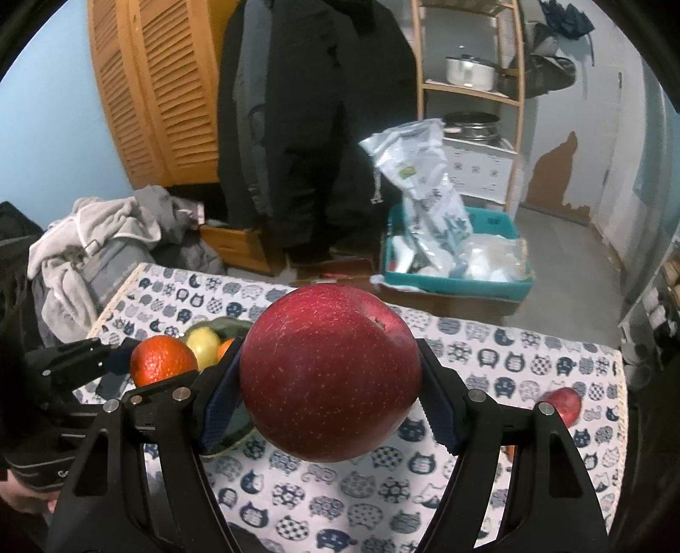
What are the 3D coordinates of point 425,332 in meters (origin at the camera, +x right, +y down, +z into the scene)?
(0.152, 0.090, 0.385)

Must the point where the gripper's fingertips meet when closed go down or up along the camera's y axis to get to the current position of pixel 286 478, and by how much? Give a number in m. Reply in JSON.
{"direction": "down", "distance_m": 0.208}

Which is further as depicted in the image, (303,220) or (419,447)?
(303,220)

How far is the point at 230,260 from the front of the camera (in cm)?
104.8

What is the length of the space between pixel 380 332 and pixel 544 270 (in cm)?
128.6

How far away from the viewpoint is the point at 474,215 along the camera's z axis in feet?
2.074

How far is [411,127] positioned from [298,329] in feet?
1.810

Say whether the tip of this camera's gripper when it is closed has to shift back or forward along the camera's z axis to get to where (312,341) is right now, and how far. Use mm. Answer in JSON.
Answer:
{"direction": "back", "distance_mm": 57}

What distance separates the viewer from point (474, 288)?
48.5 centimetres

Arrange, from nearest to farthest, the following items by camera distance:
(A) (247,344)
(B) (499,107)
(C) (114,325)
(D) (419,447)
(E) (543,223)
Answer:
1. (A) (247,344)
2. (D) (419,447)
3. (C) (114,325)
4. (B) (499,107)
5. (E) (543,223)

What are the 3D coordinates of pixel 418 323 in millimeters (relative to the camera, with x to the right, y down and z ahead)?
(142, 77, 394)

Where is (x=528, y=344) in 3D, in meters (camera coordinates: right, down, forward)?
(0.325, 0.112, 0.324)

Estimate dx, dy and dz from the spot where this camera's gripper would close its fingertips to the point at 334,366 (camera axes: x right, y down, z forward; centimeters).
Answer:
(0.0, -1.2, -6.0)

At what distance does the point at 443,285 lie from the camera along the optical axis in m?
0.499

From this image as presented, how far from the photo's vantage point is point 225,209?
3.281ft

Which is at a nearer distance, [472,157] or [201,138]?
[472,157]

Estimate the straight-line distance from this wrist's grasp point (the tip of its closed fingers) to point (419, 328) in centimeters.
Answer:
30.1

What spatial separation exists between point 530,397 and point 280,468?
0.378m

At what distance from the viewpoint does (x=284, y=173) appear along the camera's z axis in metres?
0.539

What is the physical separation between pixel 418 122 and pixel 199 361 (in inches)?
24.51

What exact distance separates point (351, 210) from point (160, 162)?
2.554 feet

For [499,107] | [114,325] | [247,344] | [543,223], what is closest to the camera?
[247,344]

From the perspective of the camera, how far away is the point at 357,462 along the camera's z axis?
0.885 feet

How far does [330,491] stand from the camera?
24.2 cm

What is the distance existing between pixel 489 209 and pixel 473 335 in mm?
441

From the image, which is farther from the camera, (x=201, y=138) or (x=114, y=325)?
(x=201, y=138)

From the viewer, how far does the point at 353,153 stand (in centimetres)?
55.1
